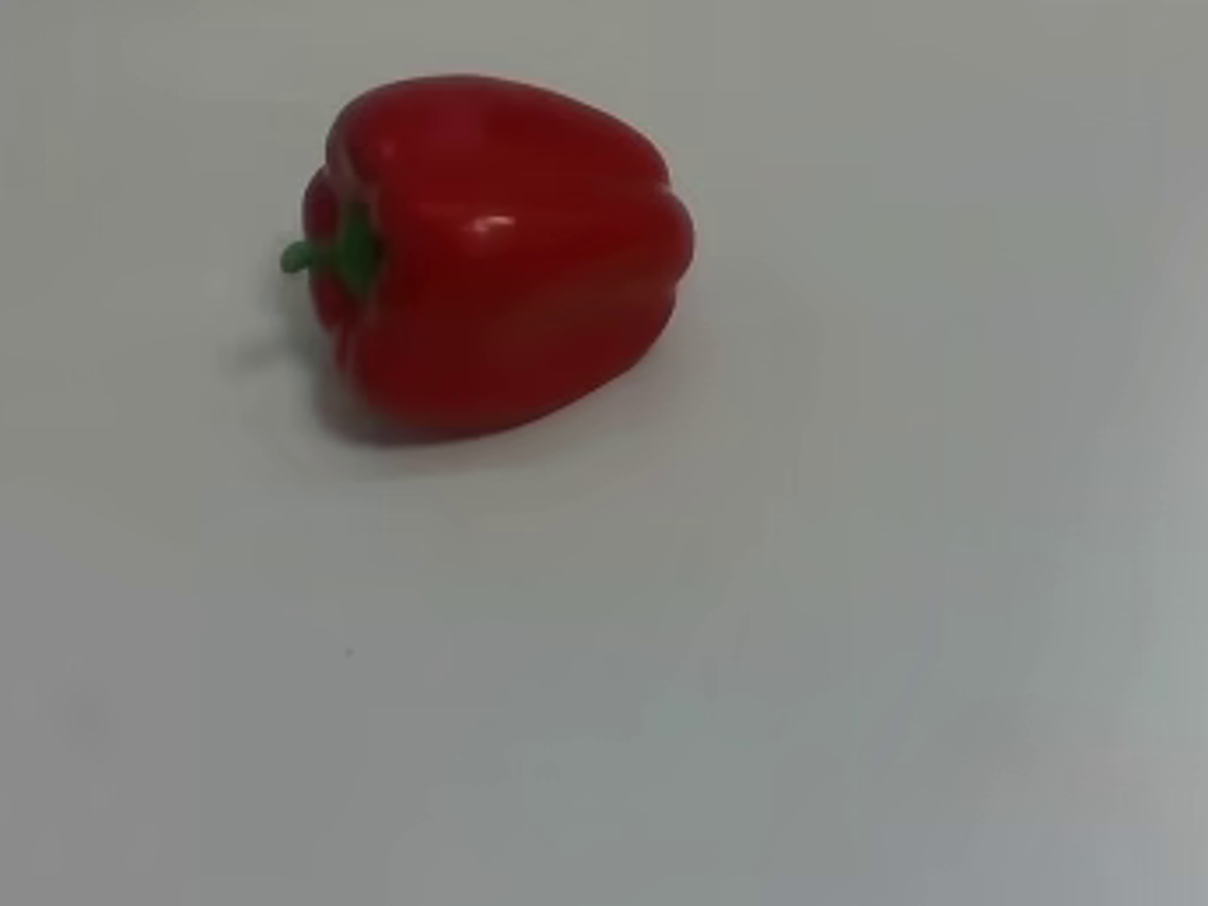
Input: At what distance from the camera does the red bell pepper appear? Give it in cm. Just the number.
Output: 48.4
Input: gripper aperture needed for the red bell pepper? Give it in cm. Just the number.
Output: 9.1
